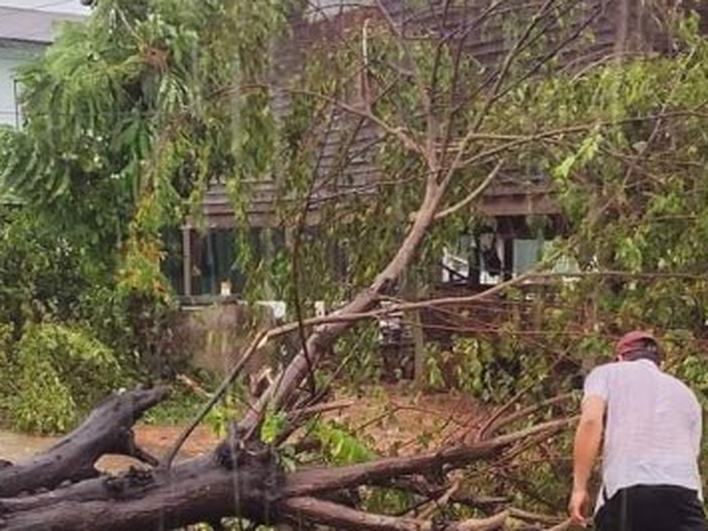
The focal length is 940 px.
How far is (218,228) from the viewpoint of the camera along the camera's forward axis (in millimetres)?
11721

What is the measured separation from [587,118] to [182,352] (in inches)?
253

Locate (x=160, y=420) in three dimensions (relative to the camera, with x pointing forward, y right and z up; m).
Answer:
(9.34, -1.88, -1.50)

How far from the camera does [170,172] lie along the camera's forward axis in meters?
6.11

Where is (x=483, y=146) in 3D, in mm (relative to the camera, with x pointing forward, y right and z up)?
(4630, 644, 589)

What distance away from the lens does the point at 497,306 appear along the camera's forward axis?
4.89m

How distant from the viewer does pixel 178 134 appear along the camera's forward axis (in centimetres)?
569

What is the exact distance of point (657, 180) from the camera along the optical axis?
466 centimetres

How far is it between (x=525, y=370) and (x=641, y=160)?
1239 millimetres

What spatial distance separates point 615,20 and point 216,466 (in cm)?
330

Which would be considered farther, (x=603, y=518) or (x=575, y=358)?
(x=575, y=358)

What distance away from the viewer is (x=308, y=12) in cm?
555

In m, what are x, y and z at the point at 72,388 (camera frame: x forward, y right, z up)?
(9.22, -2.70, -1.17)

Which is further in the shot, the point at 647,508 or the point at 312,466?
the point at 312,466

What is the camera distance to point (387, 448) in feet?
19.0

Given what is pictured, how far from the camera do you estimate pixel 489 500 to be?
14.5ft

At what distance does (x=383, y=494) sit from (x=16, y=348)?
20.6ft

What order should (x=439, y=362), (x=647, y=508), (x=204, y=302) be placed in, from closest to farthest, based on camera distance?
(x=647, y=508) → (x=439, y=362) → (x=204, y=302)

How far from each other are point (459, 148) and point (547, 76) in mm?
889

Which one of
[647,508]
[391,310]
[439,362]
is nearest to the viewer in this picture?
[647,508]

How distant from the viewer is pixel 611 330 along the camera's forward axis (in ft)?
15.8

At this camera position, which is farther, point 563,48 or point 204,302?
point 204,302

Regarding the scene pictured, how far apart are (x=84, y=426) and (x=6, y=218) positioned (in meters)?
6.88
